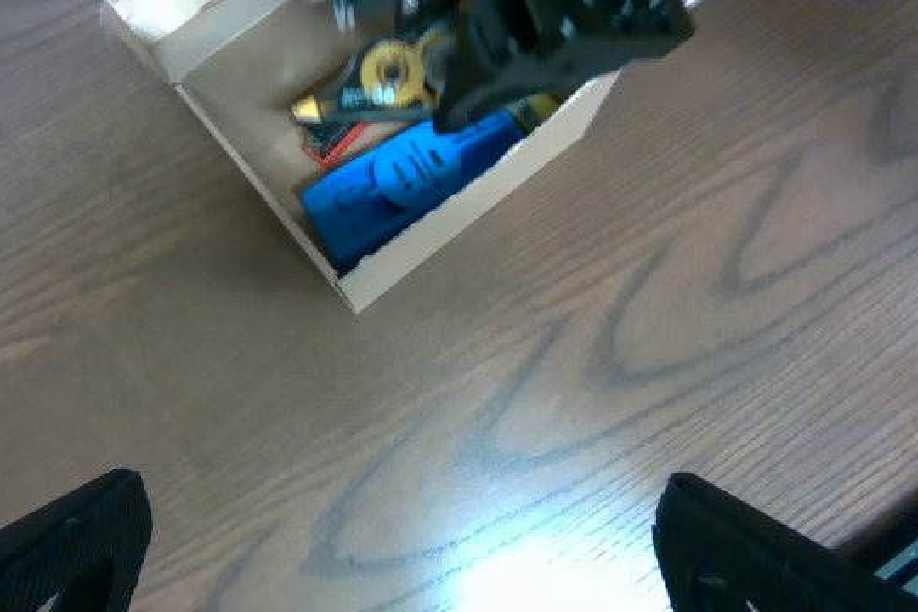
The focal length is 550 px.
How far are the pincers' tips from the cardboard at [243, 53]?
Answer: Approx. 38 centimetres.
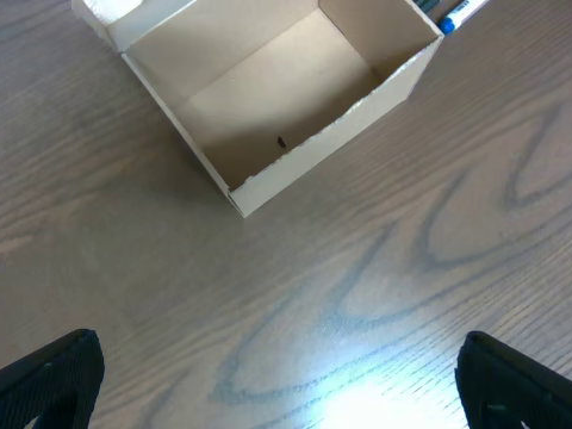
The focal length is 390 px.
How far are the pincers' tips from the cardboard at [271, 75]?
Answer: Approx. 33 centimetres.
